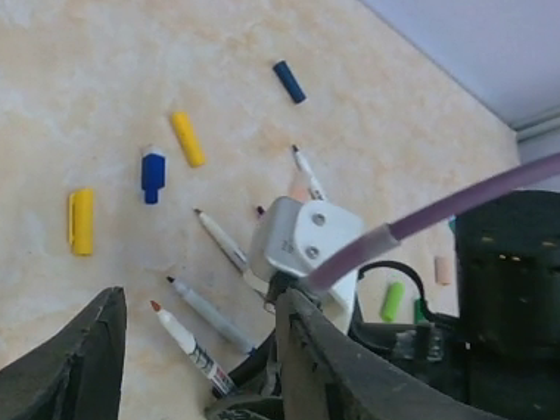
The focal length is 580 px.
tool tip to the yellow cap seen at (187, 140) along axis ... 24cm
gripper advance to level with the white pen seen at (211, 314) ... 13cm
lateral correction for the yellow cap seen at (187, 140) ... left
